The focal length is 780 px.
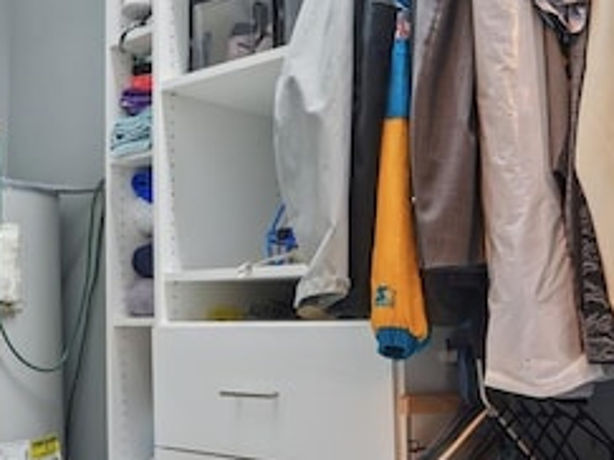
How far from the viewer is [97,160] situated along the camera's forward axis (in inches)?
92.3

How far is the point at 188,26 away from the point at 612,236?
1118mm

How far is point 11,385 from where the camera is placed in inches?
76.7

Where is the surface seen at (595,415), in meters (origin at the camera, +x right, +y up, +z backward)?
(0.50, -0.32, -1.31)

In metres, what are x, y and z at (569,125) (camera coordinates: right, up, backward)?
(0.32, 0.13, -0.90)

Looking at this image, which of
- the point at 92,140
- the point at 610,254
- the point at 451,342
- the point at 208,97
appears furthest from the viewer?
the point at 92,140

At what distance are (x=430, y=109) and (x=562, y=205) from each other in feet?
0.66

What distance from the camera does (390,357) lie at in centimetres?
106

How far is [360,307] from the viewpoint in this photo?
1055 millimetres

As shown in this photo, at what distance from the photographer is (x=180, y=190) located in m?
1.67

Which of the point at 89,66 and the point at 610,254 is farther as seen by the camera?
the point at 89,66

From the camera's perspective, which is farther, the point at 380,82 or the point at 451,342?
the point at 451,342

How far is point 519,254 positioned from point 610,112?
19cm

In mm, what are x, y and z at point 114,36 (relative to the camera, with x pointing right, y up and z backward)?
(-432, 450, -1884)

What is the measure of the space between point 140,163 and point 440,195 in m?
1.04

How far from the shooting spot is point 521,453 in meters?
1.15

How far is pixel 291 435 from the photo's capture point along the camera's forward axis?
1.28m

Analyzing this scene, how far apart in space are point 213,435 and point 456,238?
69 cm

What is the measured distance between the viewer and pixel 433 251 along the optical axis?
936mm

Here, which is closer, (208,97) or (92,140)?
(208,97)

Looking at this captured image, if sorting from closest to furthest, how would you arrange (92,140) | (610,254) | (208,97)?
(610,254) < (208,97) < (92,140)

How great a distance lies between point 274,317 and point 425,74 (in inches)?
32.7

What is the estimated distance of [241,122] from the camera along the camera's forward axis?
5.91ft
